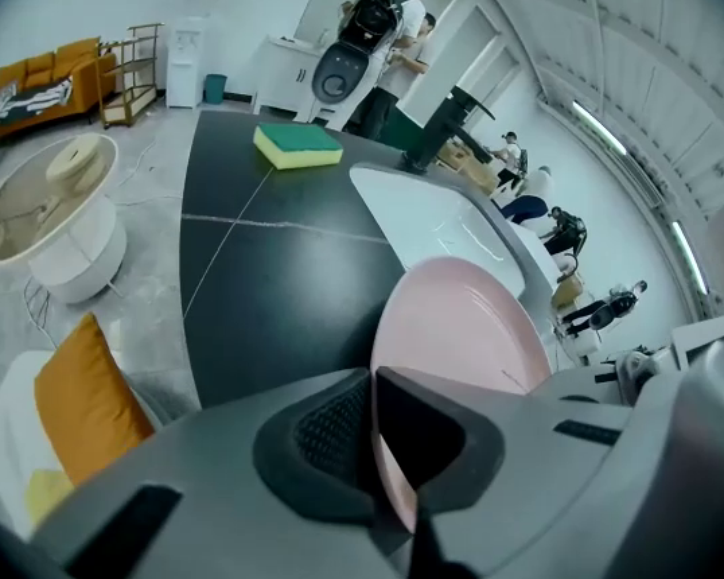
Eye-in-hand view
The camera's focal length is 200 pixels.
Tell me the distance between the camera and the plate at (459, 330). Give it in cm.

18.0 cm

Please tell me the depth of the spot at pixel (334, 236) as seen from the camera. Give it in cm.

17.4 cm

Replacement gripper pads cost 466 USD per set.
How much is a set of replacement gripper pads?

466 USD per set

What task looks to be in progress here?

The gripper seems to be moving a plate at the sink, probably to wash it or put it down.

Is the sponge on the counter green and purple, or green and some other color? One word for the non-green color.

Yellow

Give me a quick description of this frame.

A gripper holds a pink plate over a dark countertop with a sink and a sponge, while several people work in the background of a large white room.

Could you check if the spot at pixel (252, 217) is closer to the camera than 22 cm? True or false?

true

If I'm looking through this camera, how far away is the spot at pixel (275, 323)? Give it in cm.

11.9 cm

